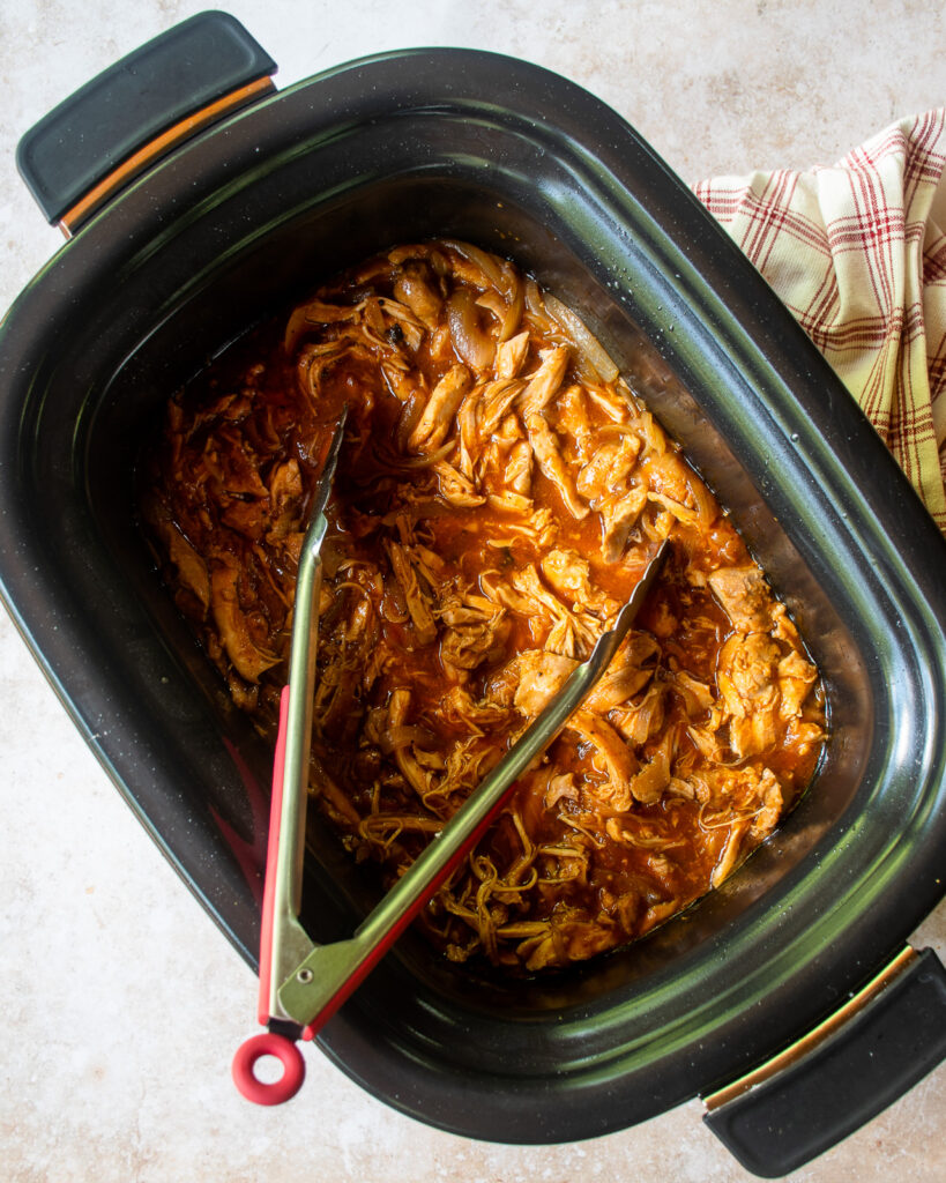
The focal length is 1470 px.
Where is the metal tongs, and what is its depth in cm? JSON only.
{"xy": [351, 959], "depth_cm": 49.4}
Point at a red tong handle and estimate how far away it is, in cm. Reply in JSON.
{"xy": [266, 955], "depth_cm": 49.7}
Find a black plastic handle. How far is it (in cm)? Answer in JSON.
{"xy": [135, 106], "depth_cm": 54.8}
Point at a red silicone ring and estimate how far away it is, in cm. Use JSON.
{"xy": [258, 1053], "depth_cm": 47.4}
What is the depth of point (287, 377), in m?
0.619
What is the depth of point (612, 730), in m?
0.602
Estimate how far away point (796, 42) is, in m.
0.724
